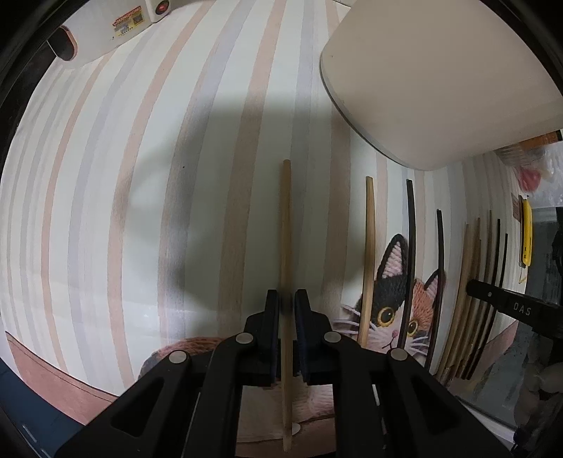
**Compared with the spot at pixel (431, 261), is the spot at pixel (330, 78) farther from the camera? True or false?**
False

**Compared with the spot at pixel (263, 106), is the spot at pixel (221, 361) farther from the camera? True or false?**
False

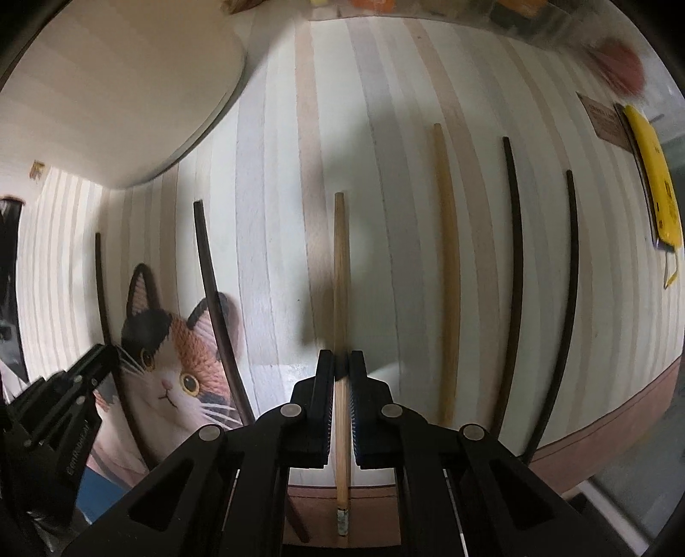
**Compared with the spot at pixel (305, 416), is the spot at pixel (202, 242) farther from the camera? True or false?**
True

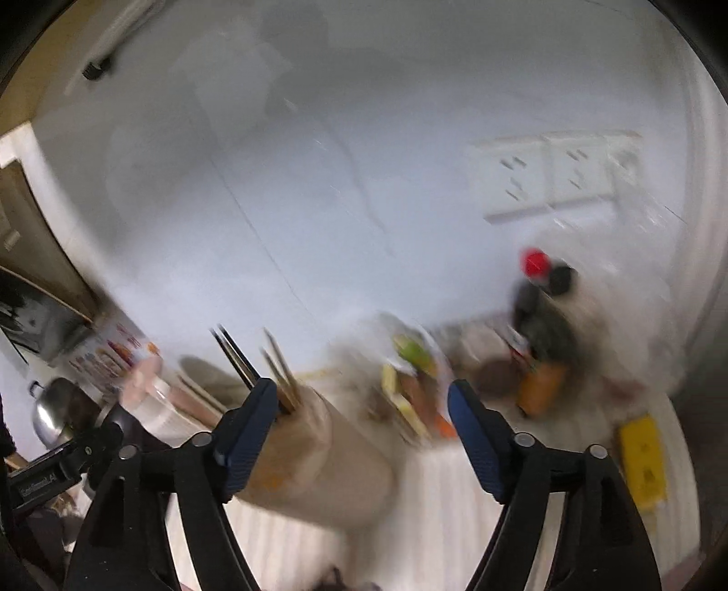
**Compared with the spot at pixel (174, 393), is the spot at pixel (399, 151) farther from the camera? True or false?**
False

